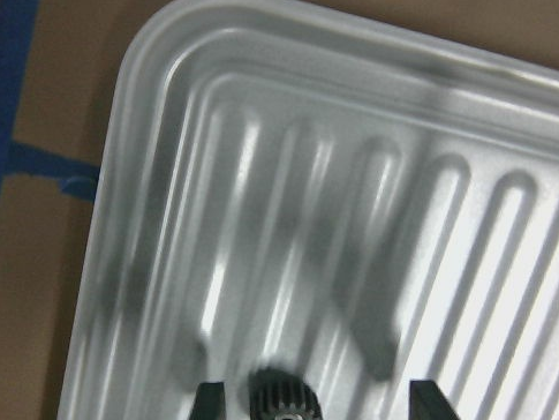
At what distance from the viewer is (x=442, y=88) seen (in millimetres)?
144

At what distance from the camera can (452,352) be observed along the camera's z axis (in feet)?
0.533

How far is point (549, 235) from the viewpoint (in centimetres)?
15.6

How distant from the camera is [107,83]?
14.1cm

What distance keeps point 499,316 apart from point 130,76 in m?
0.124

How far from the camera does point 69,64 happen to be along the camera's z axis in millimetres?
140

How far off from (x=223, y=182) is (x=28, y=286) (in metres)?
0.064

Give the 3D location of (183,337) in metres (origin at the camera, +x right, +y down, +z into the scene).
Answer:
(-0.028, 0.037, 0.157)

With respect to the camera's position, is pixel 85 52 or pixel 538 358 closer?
pixel 85 52

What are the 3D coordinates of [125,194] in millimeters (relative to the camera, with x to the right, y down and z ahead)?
(-41, -4, 142)

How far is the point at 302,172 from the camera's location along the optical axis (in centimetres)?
14.8

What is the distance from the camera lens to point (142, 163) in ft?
0.467

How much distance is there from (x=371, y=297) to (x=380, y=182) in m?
0.034

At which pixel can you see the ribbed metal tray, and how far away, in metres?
(483,240), 0.155 metres

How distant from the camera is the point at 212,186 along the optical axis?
14.7 centimetres

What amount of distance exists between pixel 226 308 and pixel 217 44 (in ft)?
0.240

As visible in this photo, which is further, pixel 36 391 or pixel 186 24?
pixel 36 391
